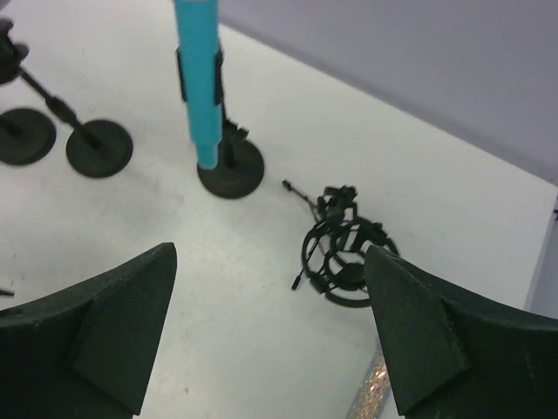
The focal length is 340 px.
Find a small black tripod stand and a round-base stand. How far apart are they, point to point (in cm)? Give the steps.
Small black tripod stand: pixel (99, 147), depth ≈ 58.0 cm
Round-base stand: pixel (237, 178), depth ≈ 57.5 cm
Gap across the image ≈ 24.2 cm
Depth gap = 58.0 − 57.5 = 0.5 cm
Straight-line distance = √(gap across the image² + depth gap²) = √(24.2² + 0.5²) = 24.2 cm
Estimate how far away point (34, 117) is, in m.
0.592
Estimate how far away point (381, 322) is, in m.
0.127
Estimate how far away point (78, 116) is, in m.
0.614
